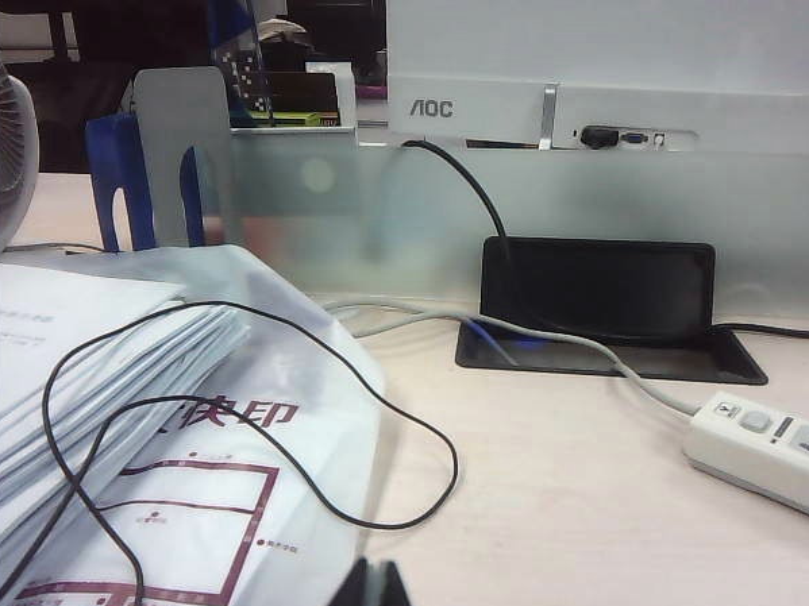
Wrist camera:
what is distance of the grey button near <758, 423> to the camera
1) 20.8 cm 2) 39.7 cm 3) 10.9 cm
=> 2
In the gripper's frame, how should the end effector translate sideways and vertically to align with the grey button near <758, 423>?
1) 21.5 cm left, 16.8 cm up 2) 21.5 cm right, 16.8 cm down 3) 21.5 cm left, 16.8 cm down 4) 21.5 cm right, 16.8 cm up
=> 2
